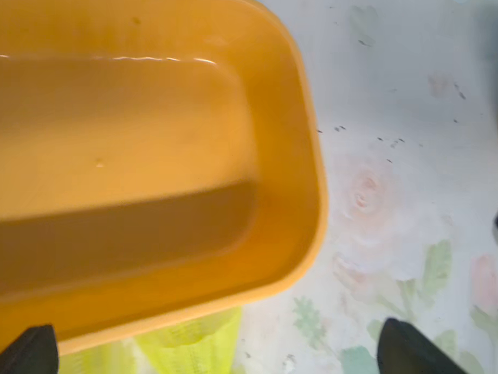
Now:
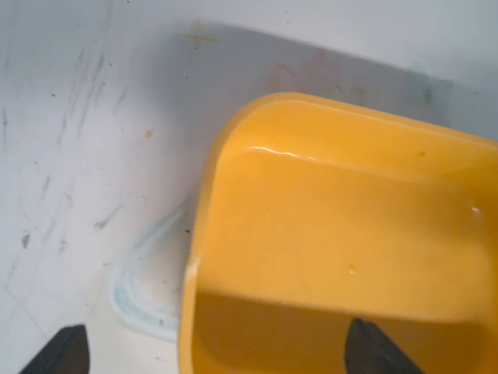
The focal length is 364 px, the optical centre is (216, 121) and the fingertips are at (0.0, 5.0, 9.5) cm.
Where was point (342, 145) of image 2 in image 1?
[40, 29]
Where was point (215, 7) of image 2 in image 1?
out of view
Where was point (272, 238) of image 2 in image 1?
out of view
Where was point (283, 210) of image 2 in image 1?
[2, 120]
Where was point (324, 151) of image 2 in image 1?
[27, 42]
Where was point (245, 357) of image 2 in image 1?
out of view
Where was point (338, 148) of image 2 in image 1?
[39, 34]
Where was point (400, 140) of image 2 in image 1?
[100, 9]
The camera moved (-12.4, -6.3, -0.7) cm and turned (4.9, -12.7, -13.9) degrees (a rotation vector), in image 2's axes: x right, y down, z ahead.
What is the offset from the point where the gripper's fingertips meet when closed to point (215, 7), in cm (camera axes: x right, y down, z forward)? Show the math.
Match in image 1: out of view, so can't triangulate
Depth by eye ≈ 27.8 cm
Right of the camera ≈ -0.1 cm
Down from the camera ≈ -8.1 cm
Offset = (right, down, depth) - fingertips = (-0.1, -8.1, 27.8) - (0.0, 5.0, 9.5) = (-0.1, -13.1, 18.3) cm
Between the fingers? no
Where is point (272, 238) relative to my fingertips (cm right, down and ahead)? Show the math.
Match in image 1: out of view, so can't triangulate
Depth by eye ≈ 24.7 cm
Right of the camera ≈ 3.8 cm
Down from the camera ≈ 7.4 cm
Offset = (right, down, depth) - fingertips = (3.8, 7.4, 24.7) - (0.0, 5.0, 9.5) = (3.8, 2.4, 15.2) cm
Between the fingers? no
